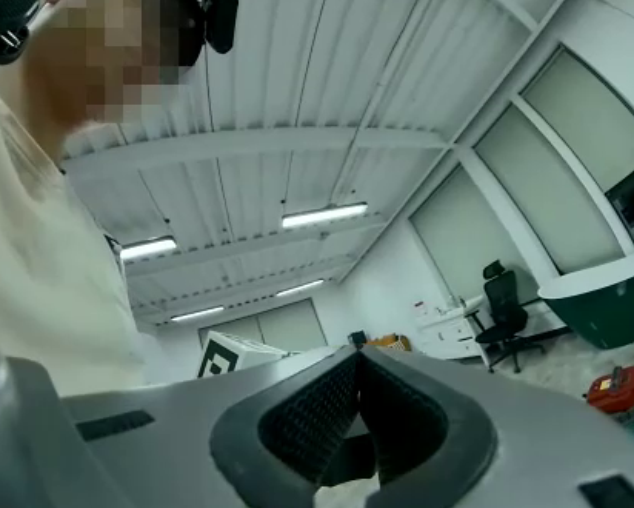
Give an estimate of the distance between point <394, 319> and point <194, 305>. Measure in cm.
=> 432 cm
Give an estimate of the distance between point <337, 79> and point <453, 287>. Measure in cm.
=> 343 cm
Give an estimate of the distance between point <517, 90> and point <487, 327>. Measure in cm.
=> 293 cm
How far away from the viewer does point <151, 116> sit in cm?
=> 140 cm
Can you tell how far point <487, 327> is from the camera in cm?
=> 249 cm
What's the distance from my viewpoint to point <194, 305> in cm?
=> 475 cm
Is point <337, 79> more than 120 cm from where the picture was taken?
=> Yep
